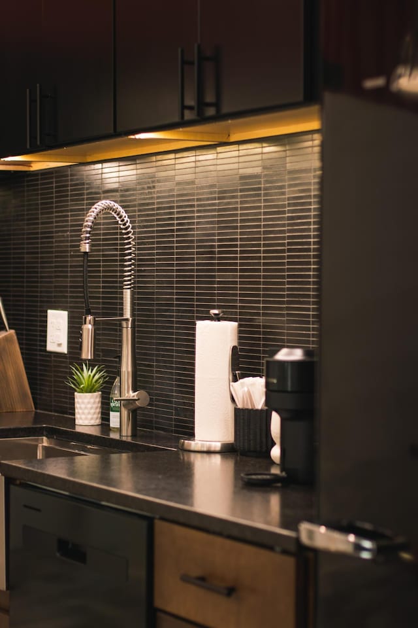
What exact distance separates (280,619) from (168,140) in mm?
1397

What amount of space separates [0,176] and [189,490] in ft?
6.77

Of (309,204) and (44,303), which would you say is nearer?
(309,204)

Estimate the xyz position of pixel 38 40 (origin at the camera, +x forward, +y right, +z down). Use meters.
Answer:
(2.82, -0.52, -0.84)

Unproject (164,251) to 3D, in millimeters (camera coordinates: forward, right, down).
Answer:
(2865, -137, -194)

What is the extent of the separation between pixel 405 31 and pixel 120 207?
166 centimetres

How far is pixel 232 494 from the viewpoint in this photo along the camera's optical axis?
187 cm

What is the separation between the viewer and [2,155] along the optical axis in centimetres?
299

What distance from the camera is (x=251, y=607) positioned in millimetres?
1641

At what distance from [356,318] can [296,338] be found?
1.02 meters

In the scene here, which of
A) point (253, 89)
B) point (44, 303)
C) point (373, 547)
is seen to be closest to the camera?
point (373, 547)

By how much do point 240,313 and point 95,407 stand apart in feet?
2.28

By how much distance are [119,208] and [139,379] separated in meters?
0.56

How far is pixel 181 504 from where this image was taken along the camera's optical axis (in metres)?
1.78

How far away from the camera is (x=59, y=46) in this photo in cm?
272

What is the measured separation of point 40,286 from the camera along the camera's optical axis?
3.45m

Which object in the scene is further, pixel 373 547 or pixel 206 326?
pixel 206 326

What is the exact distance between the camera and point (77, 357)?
328 centimetres

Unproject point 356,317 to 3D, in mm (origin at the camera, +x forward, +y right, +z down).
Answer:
(1432, 229, 6)

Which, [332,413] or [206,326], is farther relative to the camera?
[206,326]

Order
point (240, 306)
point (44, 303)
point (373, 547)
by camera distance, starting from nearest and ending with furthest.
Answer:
point (373, 547)
point (240, 306)
point (44, 303)

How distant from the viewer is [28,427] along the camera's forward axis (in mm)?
2967

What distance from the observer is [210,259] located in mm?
2701
